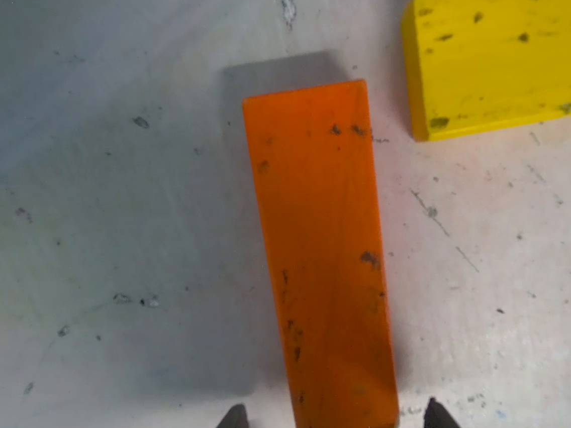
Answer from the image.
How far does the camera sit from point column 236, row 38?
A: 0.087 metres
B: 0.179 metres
A
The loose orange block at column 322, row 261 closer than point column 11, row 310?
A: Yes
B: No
A
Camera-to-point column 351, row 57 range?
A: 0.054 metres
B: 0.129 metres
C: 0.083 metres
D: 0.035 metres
C
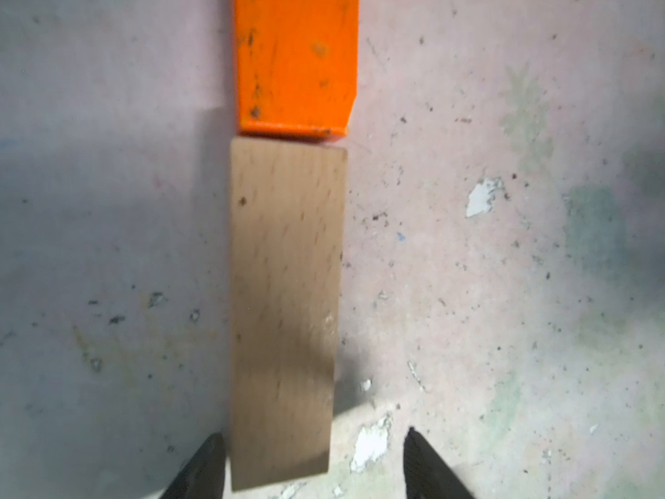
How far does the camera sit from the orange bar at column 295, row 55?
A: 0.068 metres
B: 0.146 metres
A
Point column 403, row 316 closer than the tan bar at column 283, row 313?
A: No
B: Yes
A
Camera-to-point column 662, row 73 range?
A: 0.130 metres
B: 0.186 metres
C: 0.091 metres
A
